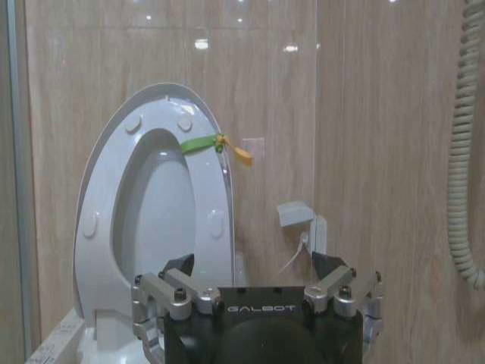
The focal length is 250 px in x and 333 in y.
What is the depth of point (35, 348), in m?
0.936
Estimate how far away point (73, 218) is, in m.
0.920
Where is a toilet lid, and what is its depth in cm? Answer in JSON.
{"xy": [155, 205], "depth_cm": 64.8}
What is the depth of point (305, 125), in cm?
92.5
